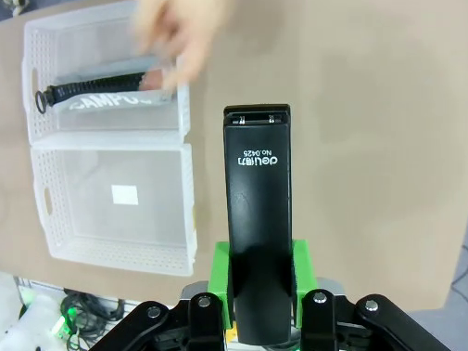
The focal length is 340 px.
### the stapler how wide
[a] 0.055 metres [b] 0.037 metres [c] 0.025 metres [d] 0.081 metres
c

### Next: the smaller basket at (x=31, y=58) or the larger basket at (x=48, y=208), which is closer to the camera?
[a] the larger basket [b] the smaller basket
b

